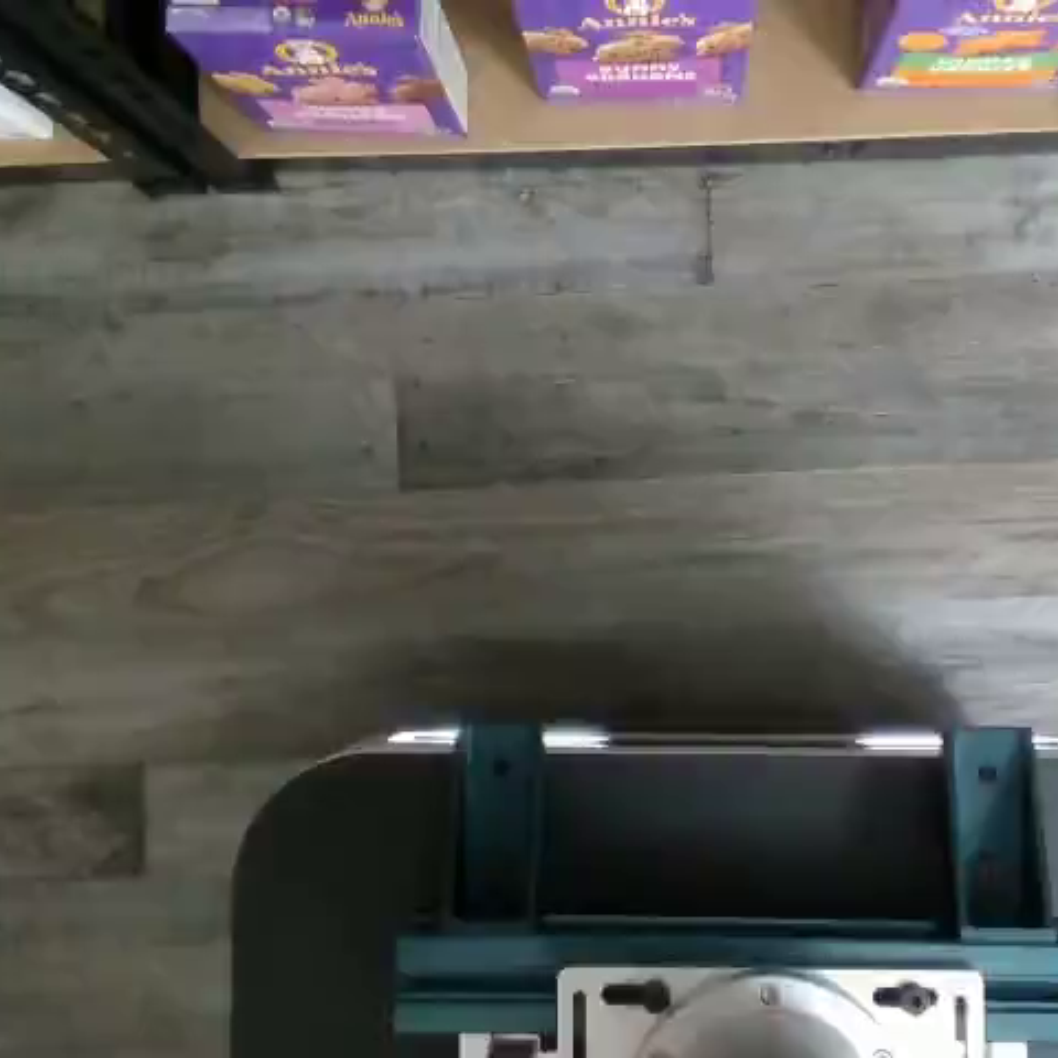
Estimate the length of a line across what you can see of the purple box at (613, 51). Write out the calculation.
Actual span ≈ 13.5 cm
Endpoints: (530, 51), (748, 51)
Span in pixels = 748 - 530 = 218 px
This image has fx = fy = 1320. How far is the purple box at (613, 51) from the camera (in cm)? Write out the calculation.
Distance from the camera = focal length × actual span / span in pixels = 1320 × 13.5 / 218 = 81.7 cm
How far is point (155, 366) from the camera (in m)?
1.001
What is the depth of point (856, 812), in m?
0.657
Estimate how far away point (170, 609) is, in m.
0.998
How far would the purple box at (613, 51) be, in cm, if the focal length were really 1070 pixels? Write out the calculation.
Distance from the camera = focal length × actual span / span in pixels = 1070 × 13.5 / 218 = 66.3 cm
